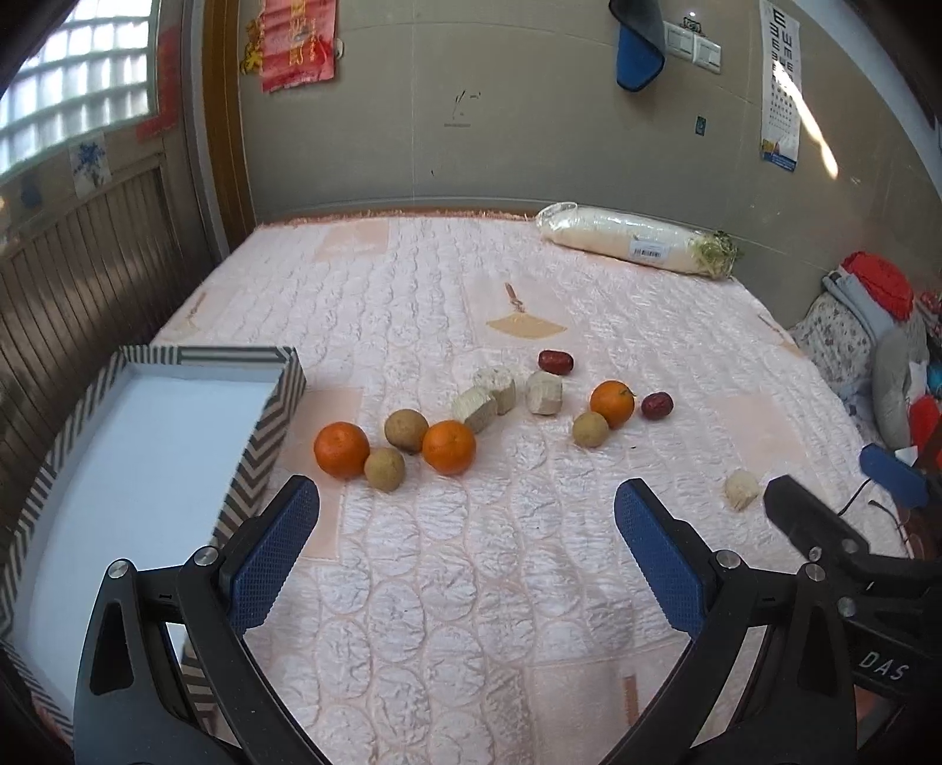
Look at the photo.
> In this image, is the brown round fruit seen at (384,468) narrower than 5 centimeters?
Yes
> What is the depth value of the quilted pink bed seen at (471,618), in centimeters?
15.5 centimeters
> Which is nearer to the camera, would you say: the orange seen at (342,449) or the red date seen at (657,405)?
The orange
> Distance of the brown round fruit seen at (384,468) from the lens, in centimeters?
19.8 centimeters
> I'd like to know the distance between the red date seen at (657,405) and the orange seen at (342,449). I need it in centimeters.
22.5 centimeters
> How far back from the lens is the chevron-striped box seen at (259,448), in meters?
0.194 meters
